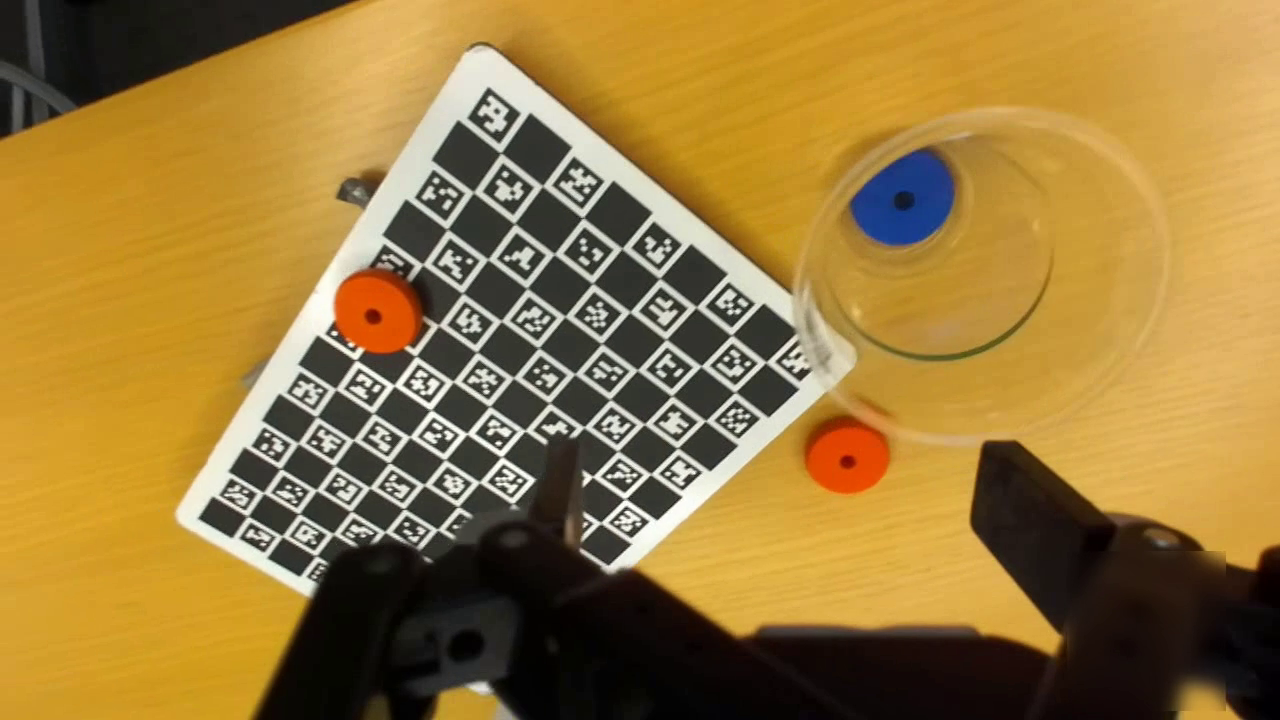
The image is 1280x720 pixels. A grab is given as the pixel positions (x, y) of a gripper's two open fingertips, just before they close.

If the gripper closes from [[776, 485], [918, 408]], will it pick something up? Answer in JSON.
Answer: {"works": true}

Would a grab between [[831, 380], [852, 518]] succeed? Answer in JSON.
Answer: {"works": false, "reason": "blocked"}

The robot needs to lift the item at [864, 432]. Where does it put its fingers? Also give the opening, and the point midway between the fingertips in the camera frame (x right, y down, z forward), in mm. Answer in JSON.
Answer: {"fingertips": [[784, 464], [914, 437]], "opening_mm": 60, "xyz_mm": [95, 40, 342]}

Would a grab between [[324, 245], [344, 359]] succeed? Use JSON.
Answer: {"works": false, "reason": "slips"}

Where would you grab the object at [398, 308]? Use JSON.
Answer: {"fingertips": [[327, 257], [435, 353]]}

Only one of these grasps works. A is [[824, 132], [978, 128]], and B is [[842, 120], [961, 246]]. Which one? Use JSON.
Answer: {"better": "B", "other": "slips"}

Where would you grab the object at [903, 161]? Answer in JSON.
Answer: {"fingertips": [[801, 152], [988, 225]]}

